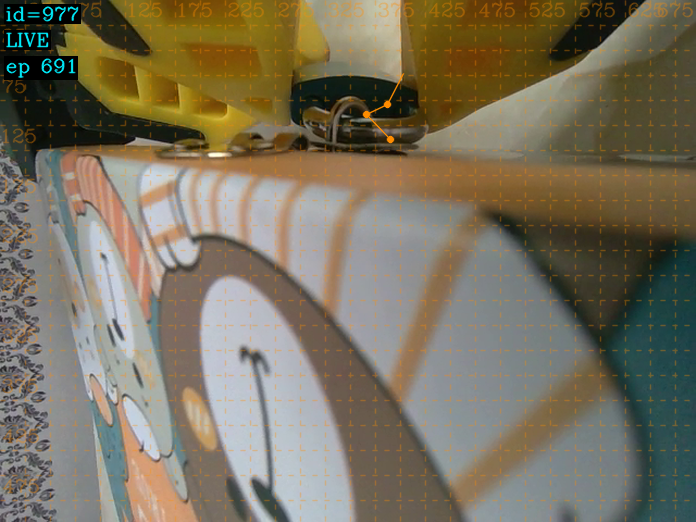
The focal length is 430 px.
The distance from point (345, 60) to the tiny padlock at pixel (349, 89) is 0.079 metres.
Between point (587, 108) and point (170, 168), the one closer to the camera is point (170, 168).
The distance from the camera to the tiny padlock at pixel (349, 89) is 0.084 metres.
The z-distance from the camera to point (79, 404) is 0.549 metres.
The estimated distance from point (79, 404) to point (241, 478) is 0.601 metres.
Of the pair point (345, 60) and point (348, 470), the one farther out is point (345, 60).
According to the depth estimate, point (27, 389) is 0.518 metres from the camera.
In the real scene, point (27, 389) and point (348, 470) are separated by 0.627 metres, point to point.
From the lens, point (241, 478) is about 0.076 metres away.
